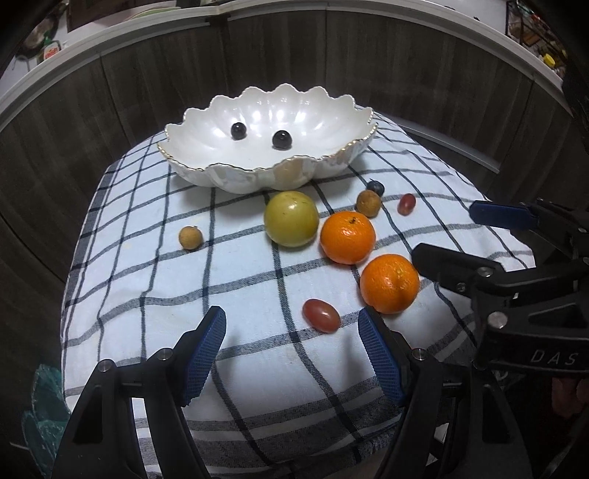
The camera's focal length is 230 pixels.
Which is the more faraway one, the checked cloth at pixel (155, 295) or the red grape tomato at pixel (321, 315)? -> The checked cloth, by depth.
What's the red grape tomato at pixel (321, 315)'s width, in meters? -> About 0.020 meters across.
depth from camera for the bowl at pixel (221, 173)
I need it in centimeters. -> It's about 17.7 centimeters away.
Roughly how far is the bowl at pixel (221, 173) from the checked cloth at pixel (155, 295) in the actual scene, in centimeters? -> approx 12.1 centimeters
